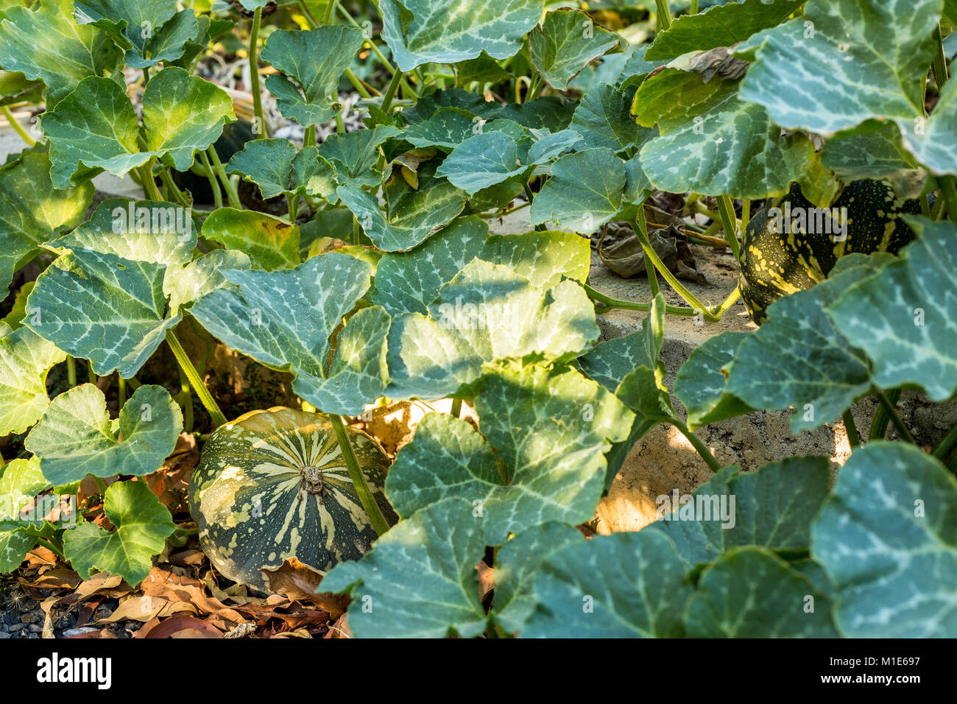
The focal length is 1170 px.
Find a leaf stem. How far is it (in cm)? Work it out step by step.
Location: (255, 75)
Edge pixels: (255, 9), (259, 137)
Size in pixels = √((259 − 255)² + (137 − 9)²) = 128 px
True size ≈ 15.5 cm
Depth = focal length × true size / size in pixels = 1170 × 15.5 / 128 = 141.7 cm
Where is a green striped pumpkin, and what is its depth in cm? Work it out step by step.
Location: (283, 494)
Edge pixels: (190, 508), (385, 477)
Size in pixels = √((385 − 190)² + (508 − 477)²) = 197 px
True size ≈ 20.6 cm
Depth = focal length × true size / size in pixels = 1170 × 20.6 / 197 = 122.3 cm
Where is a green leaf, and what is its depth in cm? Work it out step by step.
Location: (525, 445)
Edge pixels: (386, 491), (631, 417)
Size in pixels = √((631 − 386)² + (491 − 417)²) = 256 px
True size ≈ 21.7 cm
Depth = focal length × true size / size in pixels = 1170 × 21.7 / 256 = 99.2 cm
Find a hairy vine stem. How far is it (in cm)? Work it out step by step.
Location: (729, 224)
Edge pixels: (723, 195), (737, 261)
Size in pixels = √((737 − 723)² + (261 − 195)²) = 67 px
True size ≈ 6.8 cm
Depth = focal length × true size / size in pixels = 1170 × 6.8 / 67 = 118.7 cm
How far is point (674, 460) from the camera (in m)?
1.161
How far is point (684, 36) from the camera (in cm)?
103.4
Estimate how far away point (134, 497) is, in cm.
114.5
